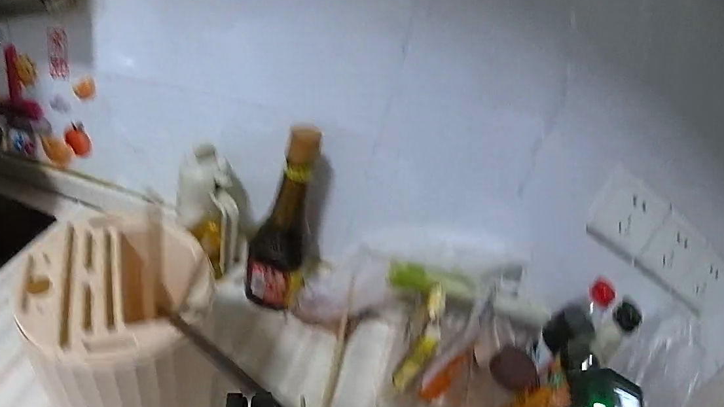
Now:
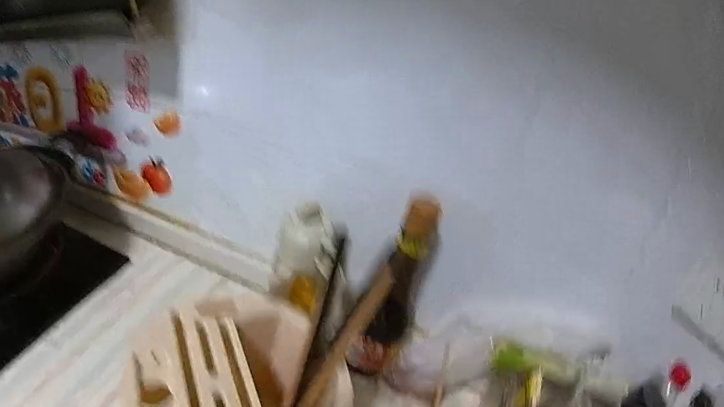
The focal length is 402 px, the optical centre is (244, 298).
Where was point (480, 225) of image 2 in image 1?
[368, 153]
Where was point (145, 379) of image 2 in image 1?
[34, 274]
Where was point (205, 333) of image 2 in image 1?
[92, 239]
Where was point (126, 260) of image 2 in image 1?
[52, 220]
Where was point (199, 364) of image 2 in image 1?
[79, 262]
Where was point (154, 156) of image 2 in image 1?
[74, 120]
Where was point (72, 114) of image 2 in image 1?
[4, 90]
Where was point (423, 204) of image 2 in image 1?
[304, 132]
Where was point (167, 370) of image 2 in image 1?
[53, 267]
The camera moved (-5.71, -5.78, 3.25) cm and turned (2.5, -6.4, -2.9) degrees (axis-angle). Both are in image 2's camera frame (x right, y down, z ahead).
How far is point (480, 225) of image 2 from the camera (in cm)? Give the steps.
Match in image 1: (368, 153)
Lens distortion: too large to triangulate
Depth ≈ 36.4 cm
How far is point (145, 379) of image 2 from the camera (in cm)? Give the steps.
Match in image 1: (34, 274)
Lens distortion: too large to triangulate
Depth ≈ 23.6 cm
